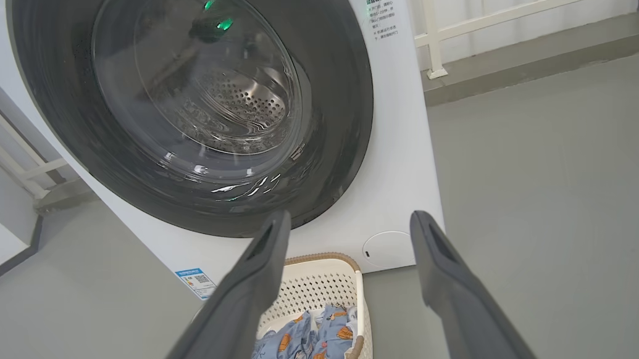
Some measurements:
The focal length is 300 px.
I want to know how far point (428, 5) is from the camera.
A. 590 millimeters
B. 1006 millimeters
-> B
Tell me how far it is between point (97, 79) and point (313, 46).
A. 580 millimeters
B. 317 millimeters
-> B
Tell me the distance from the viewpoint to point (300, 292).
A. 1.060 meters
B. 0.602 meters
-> B
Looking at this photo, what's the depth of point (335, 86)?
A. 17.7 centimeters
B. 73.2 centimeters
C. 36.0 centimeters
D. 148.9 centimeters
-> C
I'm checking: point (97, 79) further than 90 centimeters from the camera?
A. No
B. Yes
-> A
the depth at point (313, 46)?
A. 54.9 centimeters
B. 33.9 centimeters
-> B
